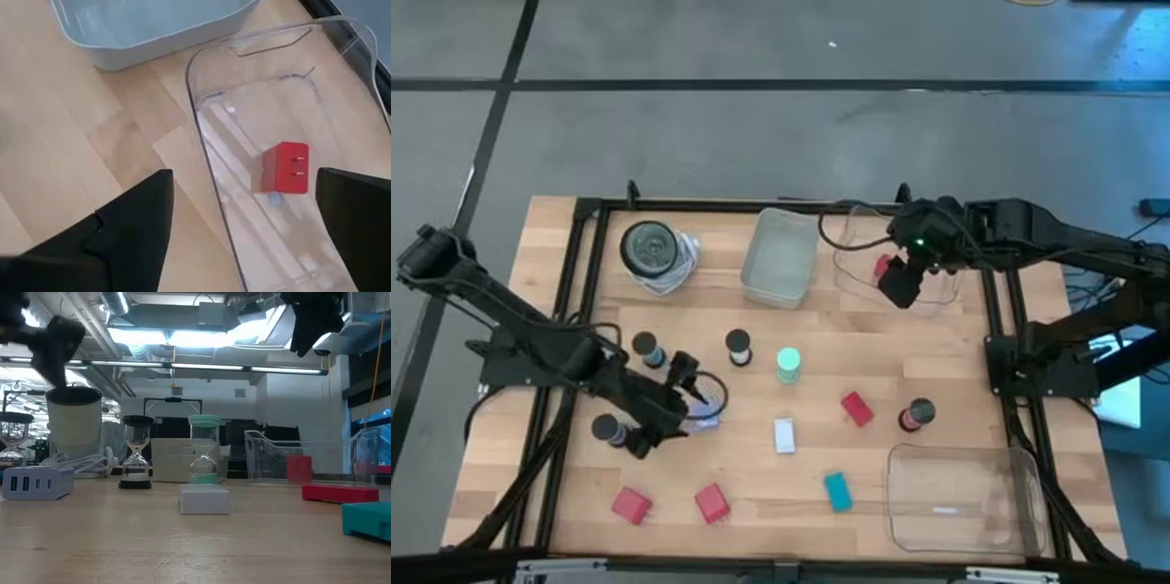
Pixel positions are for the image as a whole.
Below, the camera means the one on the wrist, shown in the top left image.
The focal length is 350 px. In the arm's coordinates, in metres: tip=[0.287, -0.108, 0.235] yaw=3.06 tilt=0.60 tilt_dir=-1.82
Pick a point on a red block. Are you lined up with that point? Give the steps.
Red block: pixel (284, 167)
Going straight down, the gripper lands at: (199, 202)
Offset right in the picture ≈ 0.073 m
Offset up in the picture ≈ 0.030 m
Picture right, in the arm's axes = (cos(yaw), sin(yaw)) = (cos(3.06), sin(3.06)) = (-0.997, 0.082)
Picture up, in the arm's axes = (-sin(yaw), cos(yaw)) = (-0.082, -0.997)
Move = offset right × picture right + offset up × picture up = 0.073 × (-0.997, 0.082) + 0.030 × (-0.082, -0.997) = (-0.075, -0.024) m
Goal = tip + move = (0.287, -0.108) + (-0.075, -0.024) = (0.212, -0.132) m
Length of the move = √((-0.075)² + (-0.024)²) = 0.079 m
Lined up (within 0.02 m)? 0.079 ≥ 0.02, so no
